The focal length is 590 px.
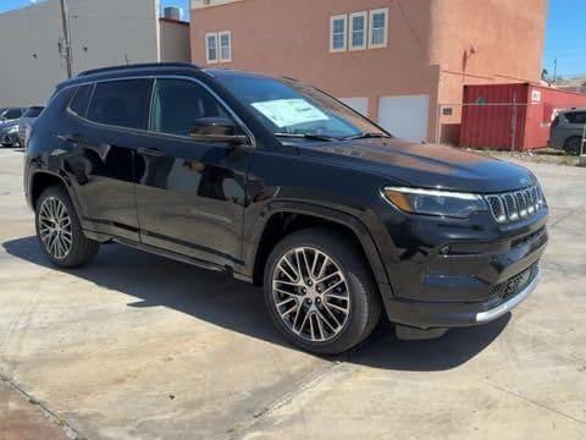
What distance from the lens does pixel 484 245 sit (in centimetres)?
323

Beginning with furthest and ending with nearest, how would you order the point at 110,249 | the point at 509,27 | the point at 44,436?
the point at 509,27, the point at 110,249, the point at 44,436

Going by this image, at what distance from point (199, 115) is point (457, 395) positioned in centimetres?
257

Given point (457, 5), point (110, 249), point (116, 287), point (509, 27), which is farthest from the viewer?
point (509, 27)

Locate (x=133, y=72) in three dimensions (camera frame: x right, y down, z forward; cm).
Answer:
(-132, -122, 488)

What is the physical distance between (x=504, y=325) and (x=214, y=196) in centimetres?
229

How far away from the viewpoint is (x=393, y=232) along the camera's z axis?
10.6 feet

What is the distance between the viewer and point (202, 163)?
411cm

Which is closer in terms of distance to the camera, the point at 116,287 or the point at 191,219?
the point at 191,219

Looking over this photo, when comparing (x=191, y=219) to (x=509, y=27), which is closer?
(x=191, y=219)

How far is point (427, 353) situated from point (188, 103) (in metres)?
2.47

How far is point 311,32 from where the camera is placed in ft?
86.4

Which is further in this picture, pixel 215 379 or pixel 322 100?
pixel 322 100

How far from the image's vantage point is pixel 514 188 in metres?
3.57

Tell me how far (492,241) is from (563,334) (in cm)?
136

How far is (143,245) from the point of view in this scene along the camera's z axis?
4734 millimetres

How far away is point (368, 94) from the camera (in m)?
25.1

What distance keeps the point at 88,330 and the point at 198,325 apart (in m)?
0.75

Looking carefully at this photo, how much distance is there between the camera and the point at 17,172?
554 inches

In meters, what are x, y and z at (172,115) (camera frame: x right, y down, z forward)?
(-0.92, -0.80, 4.49)

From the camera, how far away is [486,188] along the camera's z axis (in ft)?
11.0

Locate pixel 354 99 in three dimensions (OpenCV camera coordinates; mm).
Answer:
(2688, -5245, 25656)

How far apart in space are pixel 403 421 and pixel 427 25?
21.9 metres
